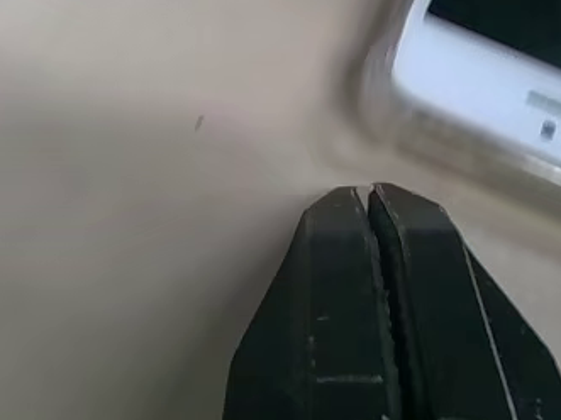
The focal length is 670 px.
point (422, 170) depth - 0.104 m
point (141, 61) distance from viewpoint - 0.106 m
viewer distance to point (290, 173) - 0.101 m
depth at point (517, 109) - 0.104 m
